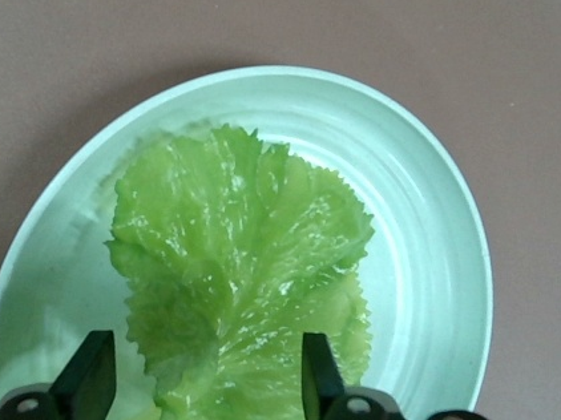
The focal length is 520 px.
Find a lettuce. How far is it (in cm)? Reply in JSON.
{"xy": [237, 269], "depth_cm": 16.3}
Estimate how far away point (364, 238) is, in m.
0.18
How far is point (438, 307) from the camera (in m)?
0.23
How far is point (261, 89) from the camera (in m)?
0.19
